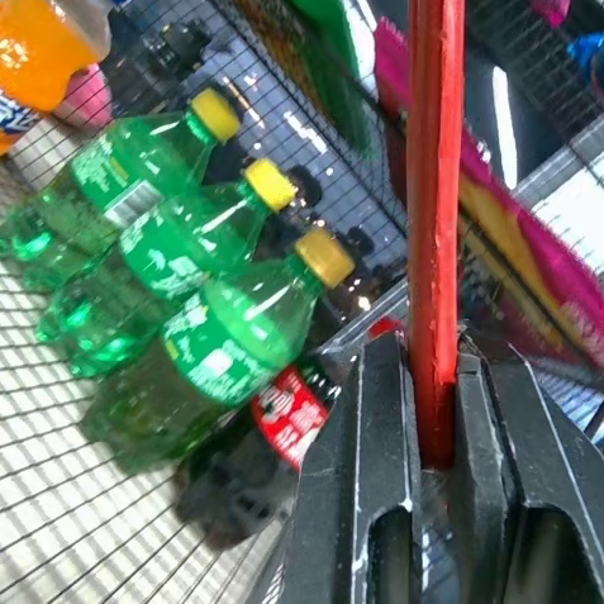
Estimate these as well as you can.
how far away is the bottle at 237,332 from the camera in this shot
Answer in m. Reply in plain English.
From the viewpoint of this photo, the bottle at 237,332 is 0.237 m away.

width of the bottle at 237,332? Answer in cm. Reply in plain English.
Edge to edge, the bottle at 237,332 spans 5.6 cm.

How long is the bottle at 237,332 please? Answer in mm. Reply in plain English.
The maximum extent of the bottle at 237,332 is roughly 152 mm.

